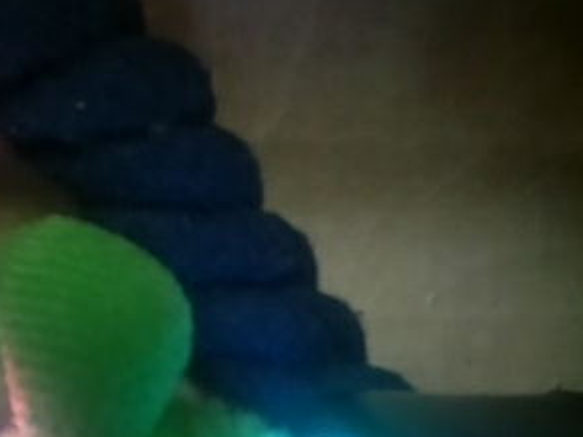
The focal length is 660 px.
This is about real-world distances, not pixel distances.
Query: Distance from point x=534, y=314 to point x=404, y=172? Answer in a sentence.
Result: Taking depth into account, point x=404, y=172 and point x=534, y=314 are 1.1 inches apart.
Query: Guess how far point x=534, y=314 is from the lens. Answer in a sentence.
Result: The camera sees point x=534, y=314 at a depth of 4.0 inches.
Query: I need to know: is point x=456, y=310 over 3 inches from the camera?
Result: Yes
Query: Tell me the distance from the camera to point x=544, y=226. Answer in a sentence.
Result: Point x=544, y=226 has a depth from the camera of 3.9 inches.
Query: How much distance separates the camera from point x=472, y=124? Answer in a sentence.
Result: Point x=472, y=124 is at a depth of 3.7 inches.
